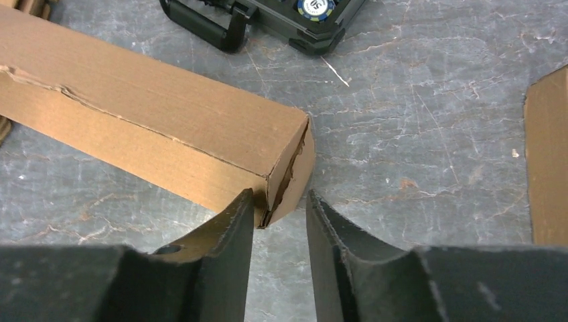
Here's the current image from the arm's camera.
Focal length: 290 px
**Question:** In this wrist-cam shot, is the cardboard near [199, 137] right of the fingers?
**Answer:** no

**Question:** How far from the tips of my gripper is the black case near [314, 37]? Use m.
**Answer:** 0.221m away.

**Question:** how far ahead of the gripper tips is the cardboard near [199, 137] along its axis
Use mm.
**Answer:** 24mm along the approach axis.

